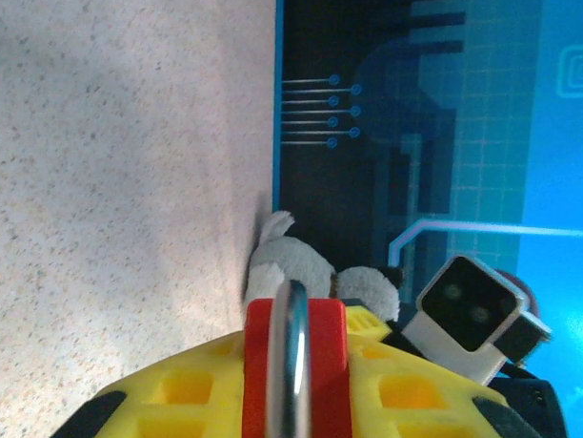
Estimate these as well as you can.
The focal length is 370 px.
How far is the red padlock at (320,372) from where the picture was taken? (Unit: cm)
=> 7.0
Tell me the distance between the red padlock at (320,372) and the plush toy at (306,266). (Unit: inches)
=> 18.4
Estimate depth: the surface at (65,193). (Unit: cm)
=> 24.2
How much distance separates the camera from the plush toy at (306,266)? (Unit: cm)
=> 53.6
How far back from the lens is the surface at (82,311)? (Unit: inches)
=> 10.3
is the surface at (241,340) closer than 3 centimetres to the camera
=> no
